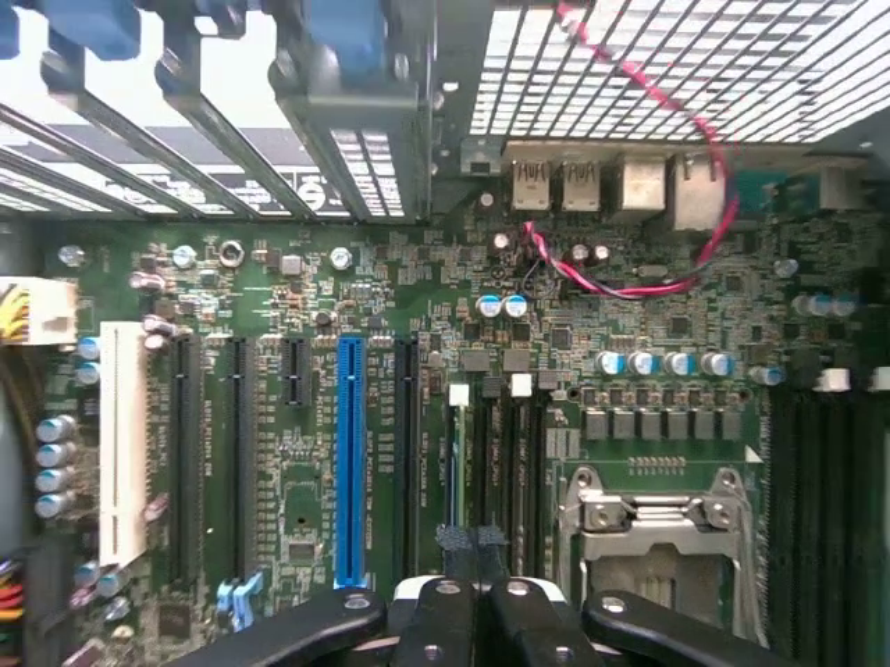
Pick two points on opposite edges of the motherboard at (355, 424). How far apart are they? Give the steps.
Actual size ≈ 27.5 cm
Edges: (46, 438), (771, 406)
Size in the image = √((771 - 46)² + (438 - 406)²) = 726 px
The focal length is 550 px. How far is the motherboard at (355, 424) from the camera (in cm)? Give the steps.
Depth = focal length × actual size / size in the image = 550 × 27.5 / 726 = 20.8 cm
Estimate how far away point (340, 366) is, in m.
0.20
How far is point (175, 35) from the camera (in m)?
0.10
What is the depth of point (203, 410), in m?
0.21
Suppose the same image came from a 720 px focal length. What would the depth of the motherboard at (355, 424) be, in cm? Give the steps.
Depth = focal length × actual size / size in the image = 720 × 27.5 / 726 = 27.3 cm
